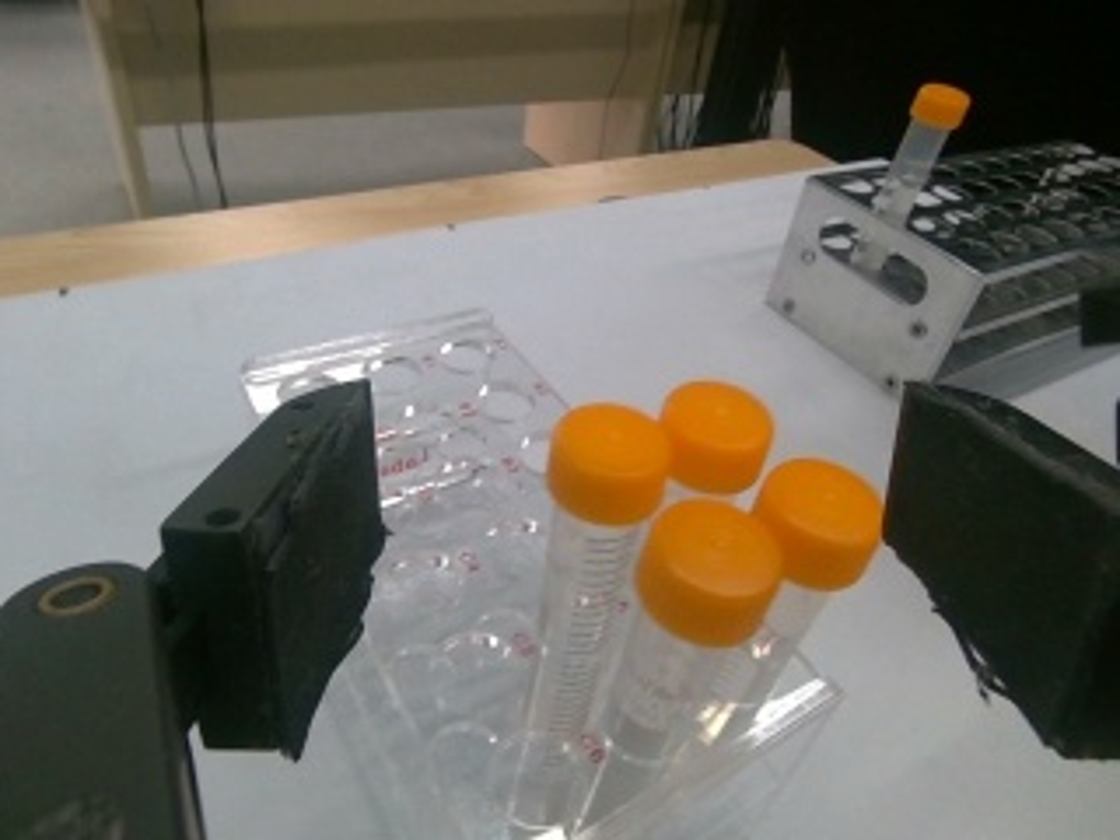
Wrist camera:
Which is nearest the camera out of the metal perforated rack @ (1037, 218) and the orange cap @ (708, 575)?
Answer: The orange cap
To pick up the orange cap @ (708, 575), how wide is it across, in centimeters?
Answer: 1.9 cm
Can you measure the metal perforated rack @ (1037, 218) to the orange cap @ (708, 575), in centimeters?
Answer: 35.5 cm
